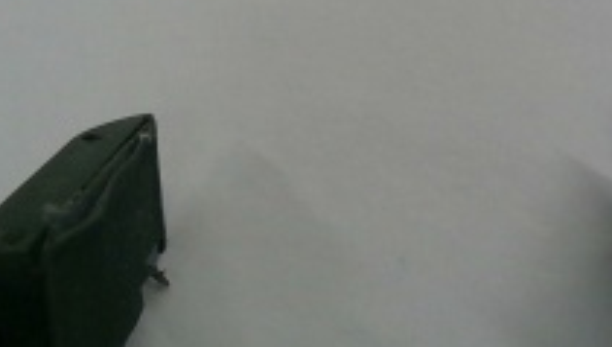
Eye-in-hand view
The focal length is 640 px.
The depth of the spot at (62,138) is 0.117m.
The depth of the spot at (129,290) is 0.081m.
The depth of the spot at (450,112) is 0.116m.
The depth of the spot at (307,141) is 0.115m.
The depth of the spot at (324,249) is 0.107m.
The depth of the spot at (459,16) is 0.124m.
